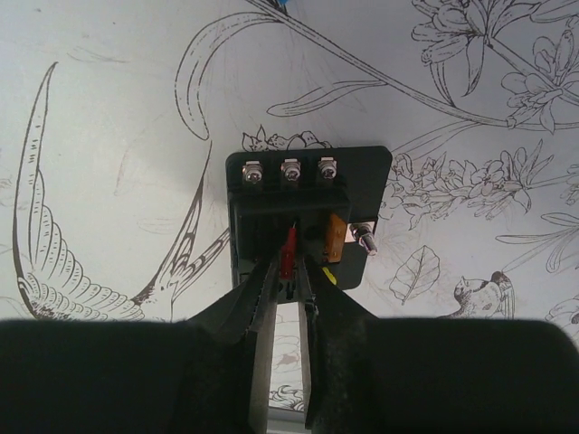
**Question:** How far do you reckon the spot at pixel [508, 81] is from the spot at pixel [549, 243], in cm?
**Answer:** 13.4 centimeters

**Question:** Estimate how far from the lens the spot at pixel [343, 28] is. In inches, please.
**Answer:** 4.8 inches

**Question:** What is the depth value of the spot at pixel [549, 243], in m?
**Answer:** 0.230 meters

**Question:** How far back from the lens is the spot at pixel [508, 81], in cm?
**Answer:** 14.9 centimeters

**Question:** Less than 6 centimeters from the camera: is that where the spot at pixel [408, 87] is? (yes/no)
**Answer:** no

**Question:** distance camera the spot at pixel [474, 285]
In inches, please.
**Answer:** 9.4 inches

